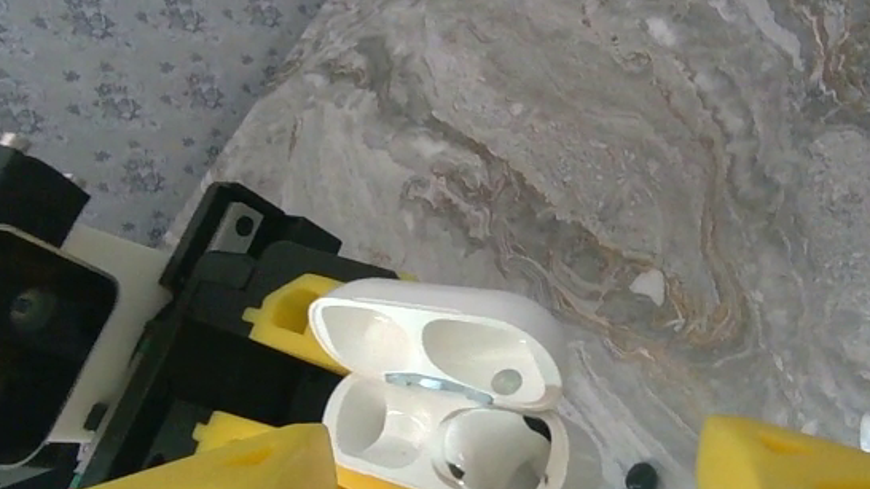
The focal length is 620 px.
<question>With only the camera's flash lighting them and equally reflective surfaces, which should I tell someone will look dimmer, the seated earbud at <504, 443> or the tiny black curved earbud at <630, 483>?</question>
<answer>the tiny black curved earbud</answer>
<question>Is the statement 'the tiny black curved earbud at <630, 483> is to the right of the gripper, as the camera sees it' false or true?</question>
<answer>true</answer>
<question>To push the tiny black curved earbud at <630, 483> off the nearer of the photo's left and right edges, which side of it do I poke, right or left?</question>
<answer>left</answer>
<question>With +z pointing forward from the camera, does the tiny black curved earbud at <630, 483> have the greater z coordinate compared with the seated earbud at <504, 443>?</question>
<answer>yes</answer>
